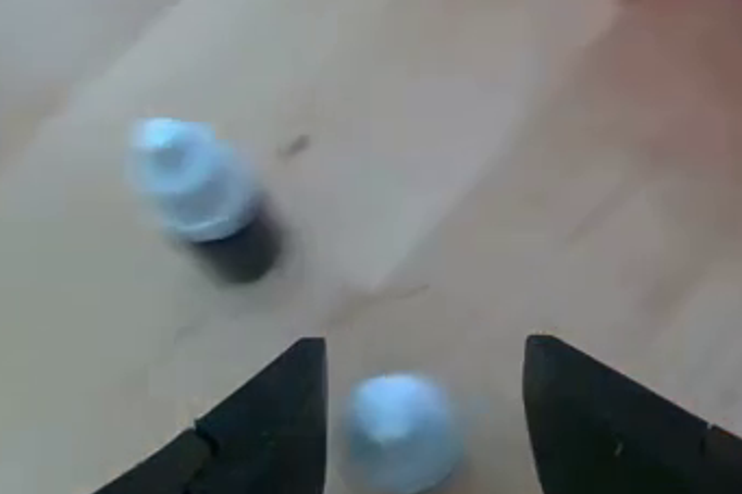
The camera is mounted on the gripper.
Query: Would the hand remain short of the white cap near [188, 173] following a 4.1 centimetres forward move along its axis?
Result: No
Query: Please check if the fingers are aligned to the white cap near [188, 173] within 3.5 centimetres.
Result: No
